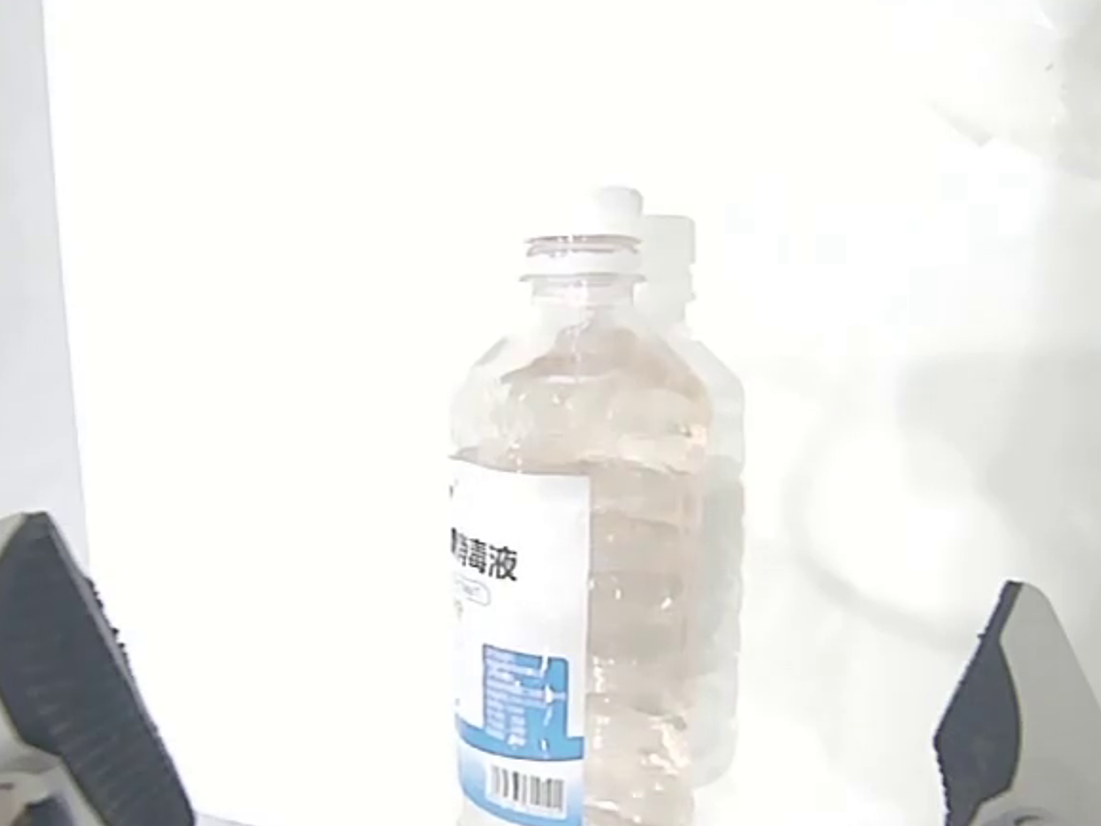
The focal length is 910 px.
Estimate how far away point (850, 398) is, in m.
0.240
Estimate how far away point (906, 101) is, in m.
0.220
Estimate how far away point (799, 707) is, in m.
0.263
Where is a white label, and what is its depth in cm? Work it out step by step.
Pixel: (518, 535)
Edge pixels: (519, 474), (519, 823)
Apparent span = 823 - 474 = 349 px
Actual span ~ 8.7 cm
Distance = focal length * actual span / apparent span = 910 * 8.7 / 349 = 22.7 cm
